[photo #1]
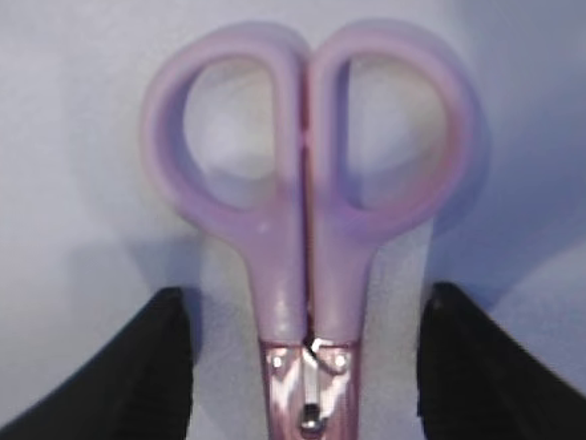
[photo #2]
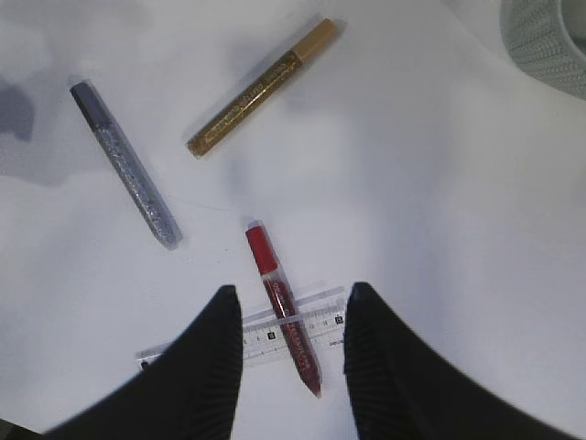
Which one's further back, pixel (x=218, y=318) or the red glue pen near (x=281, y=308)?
the red glue pen near (x=281, y=308)
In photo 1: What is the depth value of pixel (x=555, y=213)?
around 111 millimetres
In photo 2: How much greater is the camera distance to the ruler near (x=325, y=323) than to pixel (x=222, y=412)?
around 225 millimetres
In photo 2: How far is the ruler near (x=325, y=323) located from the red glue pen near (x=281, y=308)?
around 33 millimetres
